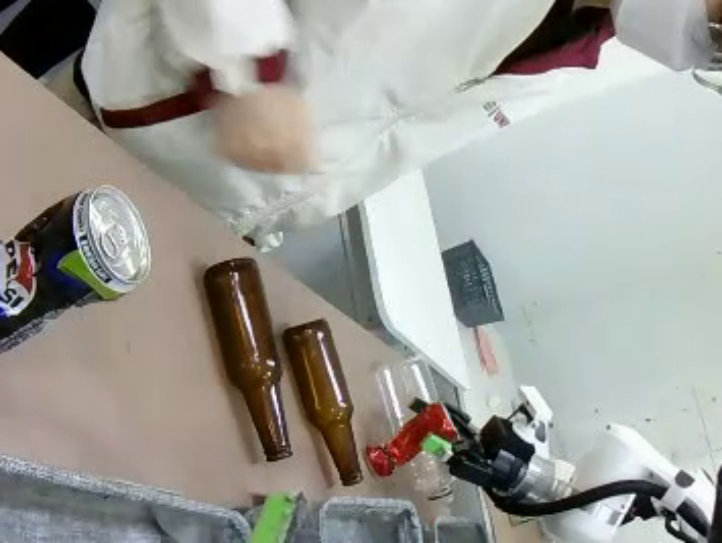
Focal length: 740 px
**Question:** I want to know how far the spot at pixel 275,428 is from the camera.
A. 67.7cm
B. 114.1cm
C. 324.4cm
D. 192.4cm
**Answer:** A

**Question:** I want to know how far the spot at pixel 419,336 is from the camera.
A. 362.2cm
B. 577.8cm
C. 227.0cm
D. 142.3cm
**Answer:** D

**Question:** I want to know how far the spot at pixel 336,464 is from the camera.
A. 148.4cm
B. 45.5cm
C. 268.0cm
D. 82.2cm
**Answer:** D

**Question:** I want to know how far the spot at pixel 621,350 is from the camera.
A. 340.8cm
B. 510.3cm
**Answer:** A

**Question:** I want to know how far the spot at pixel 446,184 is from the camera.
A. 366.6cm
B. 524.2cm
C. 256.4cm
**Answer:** C

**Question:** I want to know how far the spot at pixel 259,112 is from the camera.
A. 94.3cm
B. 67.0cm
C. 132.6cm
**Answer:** B

